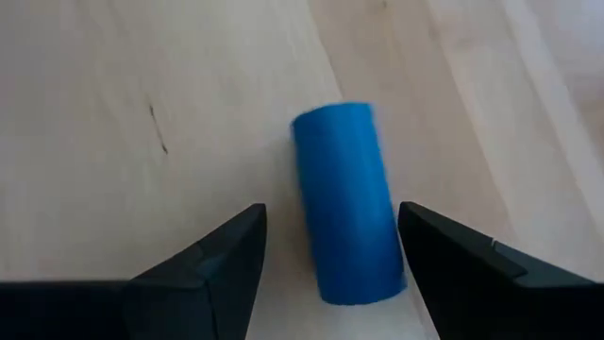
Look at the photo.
**Question:** Given the wrist camera frame, should the end effector be moved up or down to point directly at the blue cylinder near x=345, y=200?
**Answer:** Up

**Question:** How far apart sideways are the gripper tips and the blue cylinder near x=345, y=200, and in what direction?
**Answer:** 3 mm to the right

